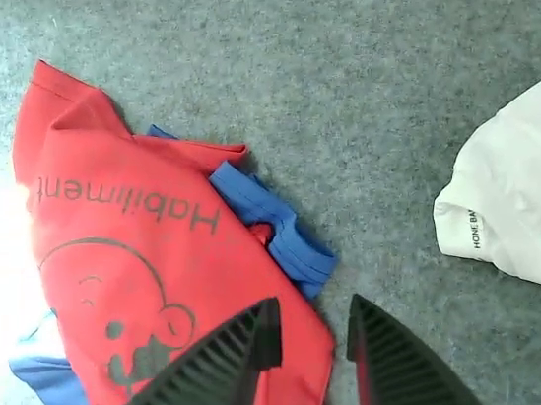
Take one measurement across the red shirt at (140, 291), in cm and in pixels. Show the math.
Real size ~ 13.5 cm
Endpoints: (59, 328), (261, 237)
Apparent size = sqrt((261 - 59)**2 + (328 - 237)**2) = 222 px
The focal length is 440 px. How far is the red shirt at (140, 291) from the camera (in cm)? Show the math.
Depth = focal length * real size / apparent size = 440 * 13.5 / 222 = 26.8 cm
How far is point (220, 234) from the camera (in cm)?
27.2
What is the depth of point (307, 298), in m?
0.285
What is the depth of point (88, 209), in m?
0.279
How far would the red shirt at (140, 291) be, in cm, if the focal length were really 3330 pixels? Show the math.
Depth = focal length * real size / apparent size = 3330 * 13.5 / 222 = 202.5 cm
